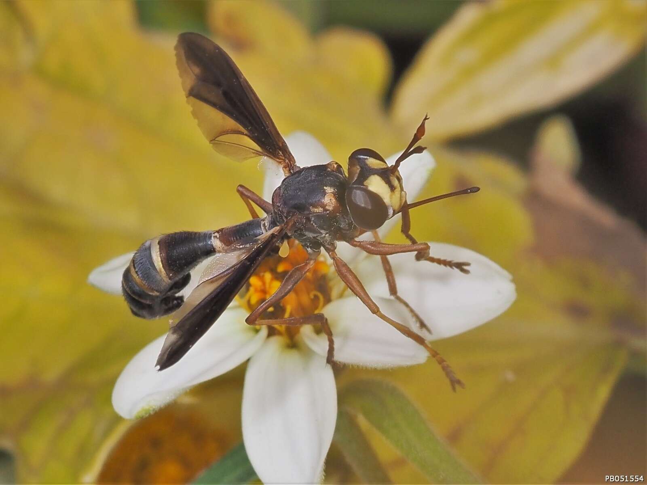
What distance is the fly at (x=284, y=218) from the camera at? (Unit: mm) Tell me briefly. Answer: Approximately 50 mm.
What's the distance from my viewpoint to the white petal at (x=445, y=287)? (Unit: mm) Tell me briefly. Answer: 48 mm from the camera.
